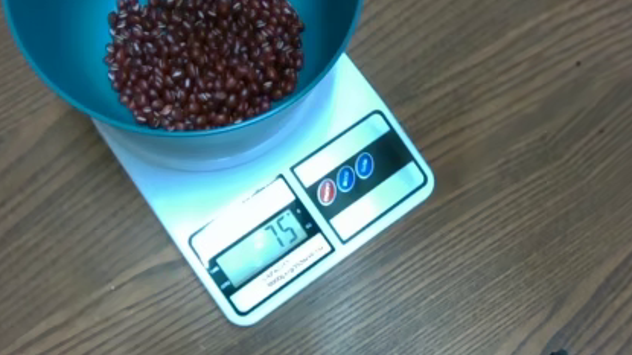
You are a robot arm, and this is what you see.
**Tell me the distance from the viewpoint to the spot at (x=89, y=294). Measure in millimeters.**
291 millimeters

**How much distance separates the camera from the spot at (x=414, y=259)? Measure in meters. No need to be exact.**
0.31 meters

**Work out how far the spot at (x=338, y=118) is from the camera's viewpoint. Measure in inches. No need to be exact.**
12 inches

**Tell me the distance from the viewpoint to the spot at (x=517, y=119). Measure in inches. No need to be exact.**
14 inches

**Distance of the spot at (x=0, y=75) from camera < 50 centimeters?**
Yep

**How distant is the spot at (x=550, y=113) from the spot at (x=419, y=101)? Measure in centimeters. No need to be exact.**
9 centimeters

